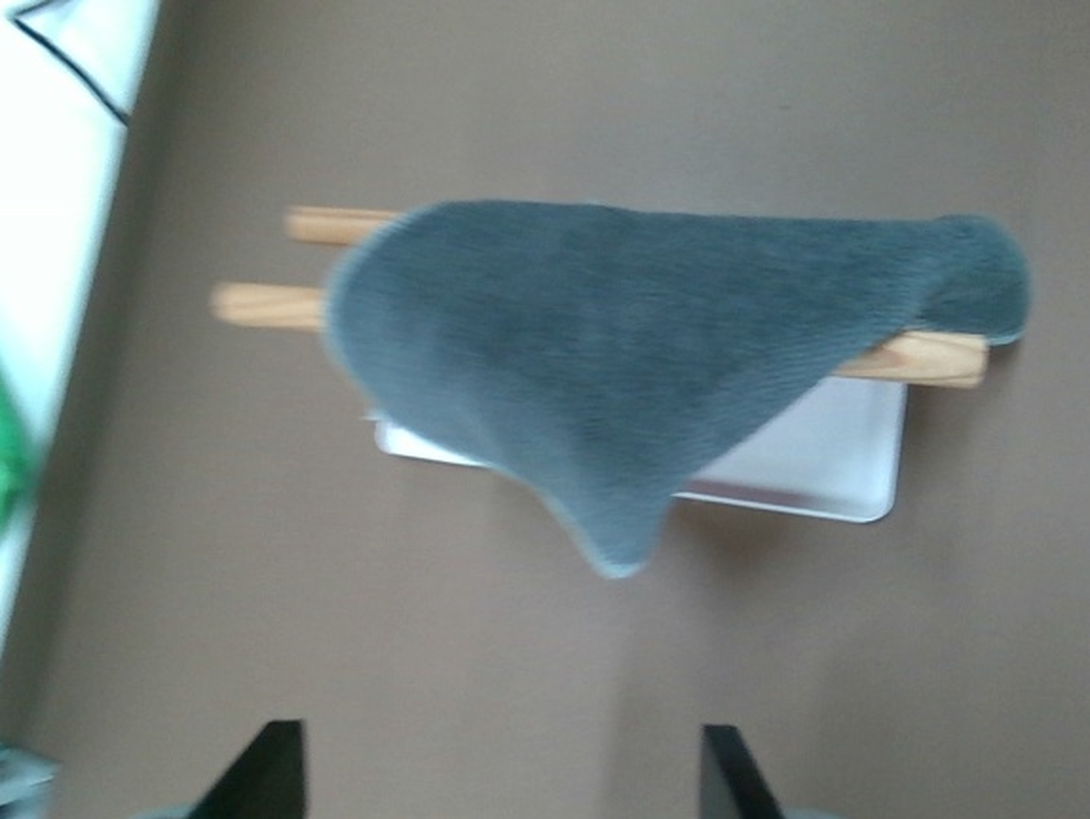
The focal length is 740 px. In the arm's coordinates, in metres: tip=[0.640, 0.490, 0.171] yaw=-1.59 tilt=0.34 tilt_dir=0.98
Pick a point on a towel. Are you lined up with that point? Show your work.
Towel: pixel (589, 350)
Going straight down, the gripper lands at: (640, 638)
Error right in the image ~ 0.014 m, after correcting for the viewing angle (in raw pixels, the point is left of the landing spot)
Error up in the image ~ 0.095 m
Image right, in the arm's axes = (cos(yaw), sin(yaw)) = (cos(-1.59), sin(-1.59)) = (-0.019, -1.000)
Image up, in the arm's axes = (-sin(yaw), cos(yaw)) = (1.000, -0.019)
Move = error right * image right + error up * image up = 0.014 * (-0.019, -1.000) + 0.095 * (1.000, -0.019) = (0.095, -0.016) m
Target = tip + move = (0.640, 0.490) + (0.095, -0.016) = (0.735, 0.474) m
Distance to move = sqrt(0.095**2 + (-0.016)**2) = 0.096 m
Lined up (within 0.02 m)? 0.096 >= 0.02, so no
